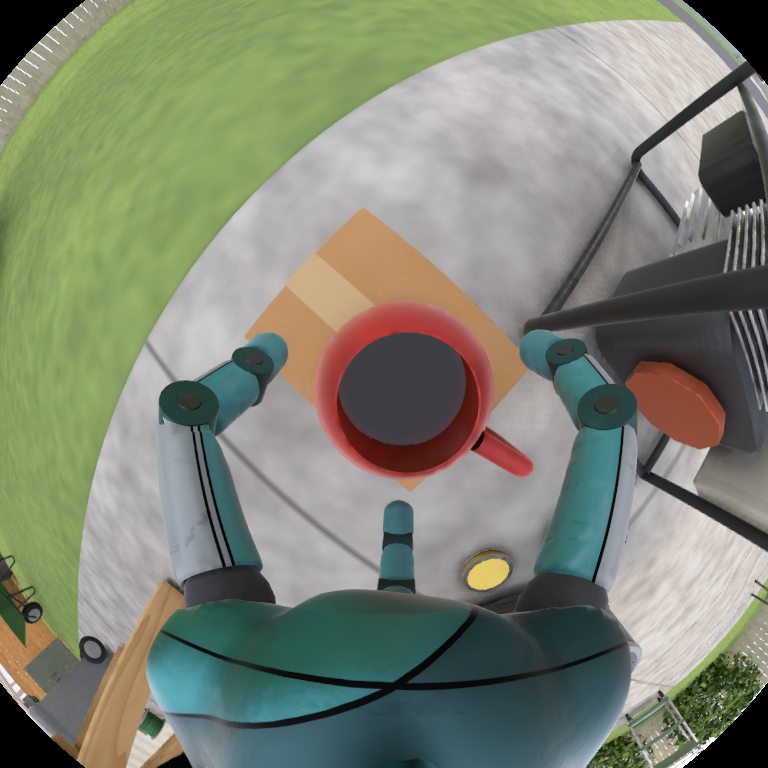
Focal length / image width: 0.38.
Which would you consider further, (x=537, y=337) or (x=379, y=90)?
(x=379, y=90)

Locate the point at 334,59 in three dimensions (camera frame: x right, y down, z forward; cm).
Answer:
(-11.7, -76.8, 37.7)

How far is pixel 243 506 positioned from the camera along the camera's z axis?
0.476 m

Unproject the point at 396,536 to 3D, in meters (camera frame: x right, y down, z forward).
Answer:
(0.007, 0.087, 0.151)

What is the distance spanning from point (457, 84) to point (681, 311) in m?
0.648

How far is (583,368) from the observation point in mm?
80

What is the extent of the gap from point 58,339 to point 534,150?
1.293 meters

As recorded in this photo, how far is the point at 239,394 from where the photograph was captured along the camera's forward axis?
0.087 m

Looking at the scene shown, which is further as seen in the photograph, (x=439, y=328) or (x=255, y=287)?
(x=255, y=287)

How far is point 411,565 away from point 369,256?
281mm

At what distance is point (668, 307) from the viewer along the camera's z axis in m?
0.127

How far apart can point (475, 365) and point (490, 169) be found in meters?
0.481

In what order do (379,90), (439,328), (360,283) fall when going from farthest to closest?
(379,90), (360,283), (439,328)

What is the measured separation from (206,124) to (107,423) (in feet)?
2.466

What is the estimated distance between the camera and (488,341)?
29.6 centimetres

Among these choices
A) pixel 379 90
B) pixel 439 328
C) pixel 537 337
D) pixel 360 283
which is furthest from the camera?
pixel 379 90

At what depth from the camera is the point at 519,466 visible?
162 mm

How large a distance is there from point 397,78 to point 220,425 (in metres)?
0.739

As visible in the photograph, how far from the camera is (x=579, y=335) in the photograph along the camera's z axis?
0.425 m

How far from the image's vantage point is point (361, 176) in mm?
411

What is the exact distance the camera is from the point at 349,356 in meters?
0.132

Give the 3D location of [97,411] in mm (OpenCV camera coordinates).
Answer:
(-712, 68, 478)
